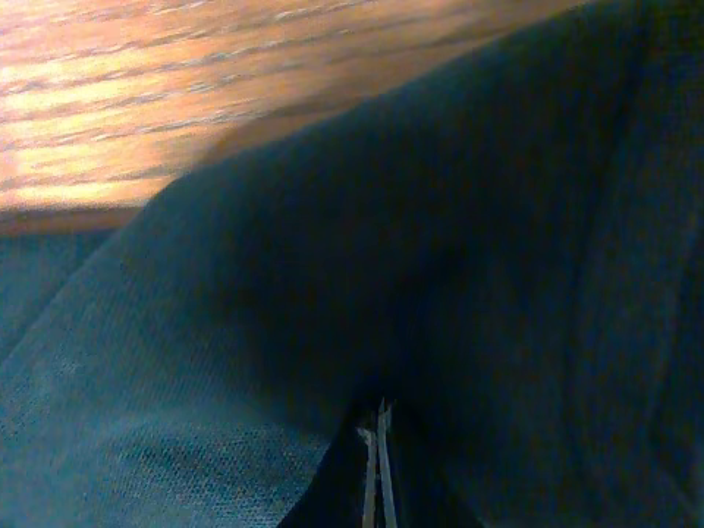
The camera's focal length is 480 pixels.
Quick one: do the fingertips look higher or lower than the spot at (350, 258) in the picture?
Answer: lower
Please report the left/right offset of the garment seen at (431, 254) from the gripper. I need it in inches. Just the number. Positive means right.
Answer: +0.4
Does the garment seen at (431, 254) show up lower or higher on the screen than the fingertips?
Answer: higher
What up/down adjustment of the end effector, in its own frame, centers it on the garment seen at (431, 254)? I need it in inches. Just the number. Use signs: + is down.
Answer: -1.3
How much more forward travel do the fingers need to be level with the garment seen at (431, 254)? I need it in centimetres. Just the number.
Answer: 1.3
